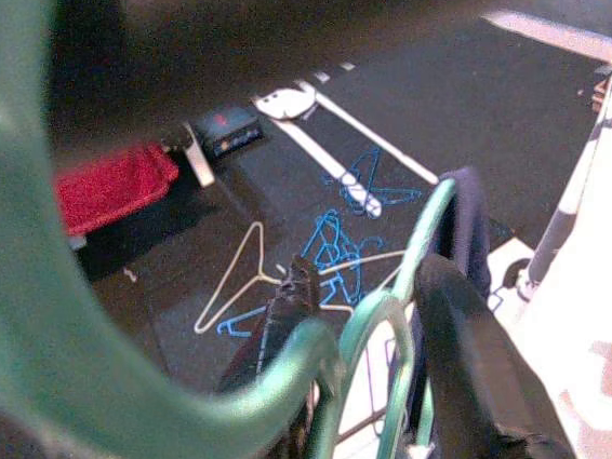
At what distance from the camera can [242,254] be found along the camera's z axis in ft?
3.756

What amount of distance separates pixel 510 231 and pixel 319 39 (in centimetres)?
106.3

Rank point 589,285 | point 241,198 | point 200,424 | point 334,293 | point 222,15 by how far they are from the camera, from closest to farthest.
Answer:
1. point 200,424
2. point 222,15
3. point 589,285
4. point 334,293
5. point 241,198

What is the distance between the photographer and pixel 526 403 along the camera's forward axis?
0.062 m

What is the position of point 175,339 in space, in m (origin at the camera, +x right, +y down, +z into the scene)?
(-0.294, 0.251, 1.006)

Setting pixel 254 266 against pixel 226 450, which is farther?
pixel 254 266

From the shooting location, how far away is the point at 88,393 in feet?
0.314

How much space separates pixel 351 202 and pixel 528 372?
1.140 metres

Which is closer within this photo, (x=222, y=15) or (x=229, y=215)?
(x=222, y=15)

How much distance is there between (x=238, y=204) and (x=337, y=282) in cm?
41.4

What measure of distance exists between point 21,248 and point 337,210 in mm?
1106

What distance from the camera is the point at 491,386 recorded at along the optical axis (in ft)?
0.212

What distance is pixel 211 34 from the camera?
0.097 metres

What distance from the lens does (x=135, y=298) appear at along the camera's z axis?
1.108m

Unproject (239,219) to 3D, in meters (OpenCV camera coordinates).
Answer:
(-0.183, -0.025, 1.237)

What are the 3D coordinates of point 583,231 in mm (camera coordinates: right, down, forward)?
(243, 2, 377)

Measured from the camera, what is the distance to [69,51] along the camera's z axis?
0.319ft

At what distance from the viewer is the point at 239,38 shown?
0.320ft

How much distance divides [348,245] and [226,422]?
3.385 ft

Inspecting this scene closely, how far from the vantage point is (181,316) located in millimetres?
1046

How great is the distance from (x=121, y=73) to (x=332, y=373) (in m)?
0.077

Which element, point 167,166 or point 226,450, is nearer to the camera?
point 226,450

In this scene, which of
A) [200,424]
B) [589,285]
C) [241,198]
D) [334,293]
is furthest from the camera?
[241,198]
